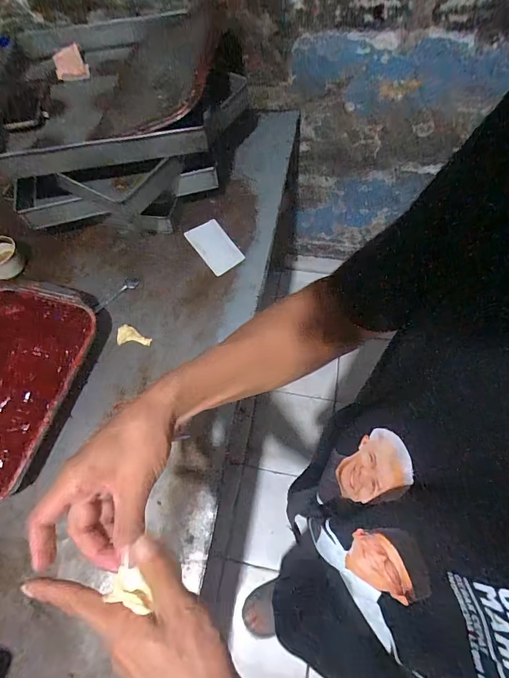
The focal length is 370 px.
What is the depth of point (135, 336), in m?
0.77
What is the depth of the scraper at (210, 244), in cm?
86.4
